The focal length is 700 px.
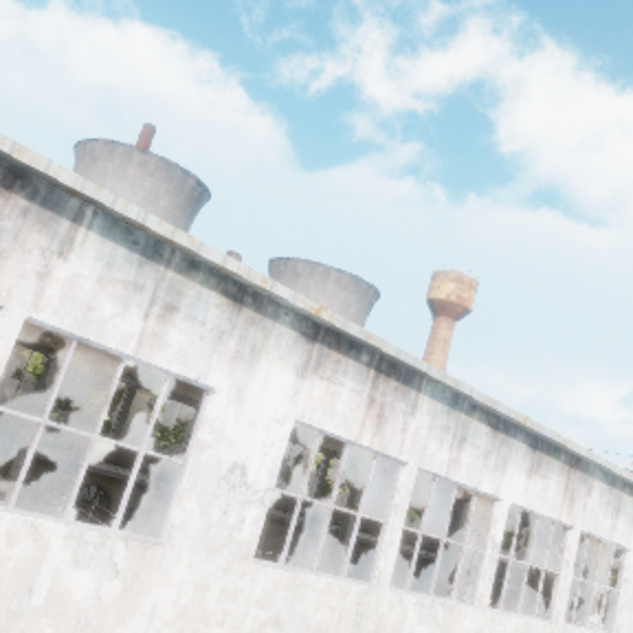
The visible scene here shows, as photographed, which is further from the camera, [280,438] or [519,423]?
[519,423]

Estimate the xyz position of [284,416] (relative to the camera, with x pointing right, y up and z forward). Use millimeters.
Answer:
(-686, -1801, 13429)

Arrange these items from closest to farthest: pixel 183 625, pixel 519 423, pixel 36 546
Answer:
pixel 36 546 → pixel 183 625 → pixel 519 423

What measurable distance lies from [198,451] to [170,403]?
33460 millimetres

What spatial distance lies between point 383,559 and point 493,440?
14.8 feet

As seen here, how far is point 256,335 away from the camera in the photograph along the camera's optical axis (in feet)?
41.9

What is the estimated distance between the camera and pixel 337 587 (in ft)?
48.6

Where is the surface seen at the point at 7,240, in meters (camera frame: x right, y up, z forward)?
(-4.35, 1.06, 9.34)

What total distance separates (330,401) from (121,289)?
17.3ft

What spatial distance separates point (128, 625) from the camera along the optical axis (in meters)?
11.4

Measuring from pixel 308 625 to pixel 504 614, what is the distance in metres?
7.29

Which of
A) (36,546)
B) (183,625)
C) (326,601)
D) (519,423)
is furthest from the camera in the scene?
(519,423)

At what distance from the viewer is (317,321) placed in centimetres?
1386

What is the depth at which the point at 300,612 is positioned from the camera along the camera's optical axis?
14112 millimetres

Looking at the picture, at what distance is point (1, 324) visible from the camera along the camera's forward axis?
9.40 metres

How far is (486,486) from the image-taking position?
18.5m

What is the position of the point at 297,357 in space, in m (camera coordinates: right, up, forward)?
(-0.44, -0.71, 13.56)

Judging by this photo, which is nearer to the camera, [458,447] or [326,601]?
[326,601]

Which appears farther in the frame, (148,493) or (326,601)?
(148,493)

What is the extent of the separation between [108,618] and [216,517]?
2316 millimetres

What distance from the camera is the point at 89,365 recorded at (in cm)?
3015

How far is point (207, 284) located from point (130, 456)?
73.3 feet

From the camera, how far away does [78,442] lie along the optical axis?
30.1 m
